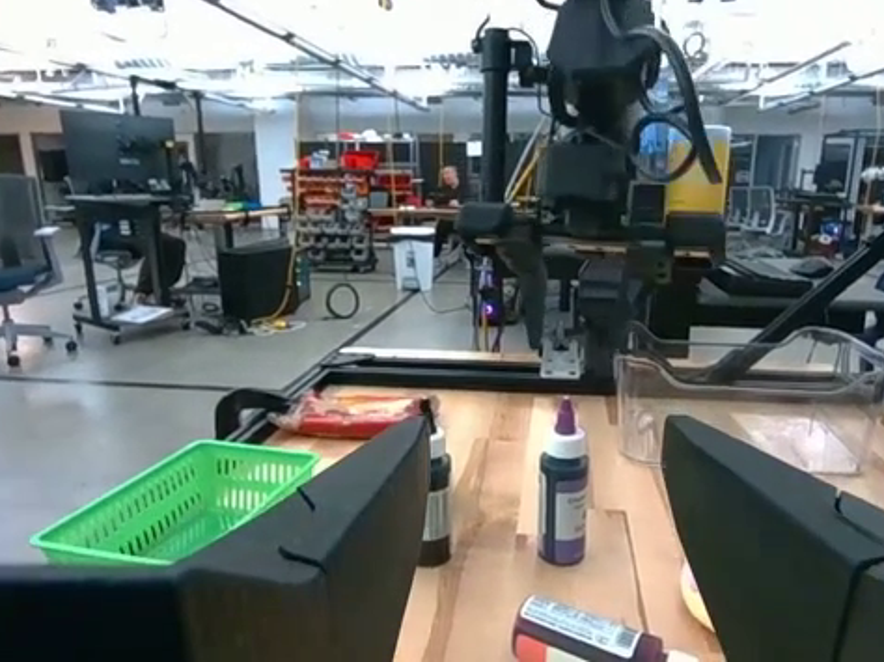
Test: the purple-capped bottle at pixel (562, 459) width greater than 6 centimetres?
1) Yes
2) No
2)

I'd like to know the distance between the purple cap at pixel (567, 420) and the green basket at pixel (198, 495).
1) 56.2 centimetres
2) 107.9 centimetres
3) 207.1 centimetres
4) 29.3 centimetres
4)

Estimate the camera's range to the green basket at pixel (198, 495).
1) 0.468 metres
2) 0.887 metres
1)

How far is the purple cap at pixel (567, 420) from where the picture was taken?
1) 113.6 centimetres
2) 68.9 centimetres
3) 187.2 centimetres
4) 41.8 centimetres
4)

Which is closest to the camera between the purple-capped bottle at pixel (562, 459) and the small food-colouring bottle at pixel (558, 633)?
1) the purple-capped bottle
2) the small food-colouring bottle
2)

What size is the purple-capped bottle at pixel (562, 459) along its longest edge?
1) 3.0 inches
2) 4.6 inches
2)

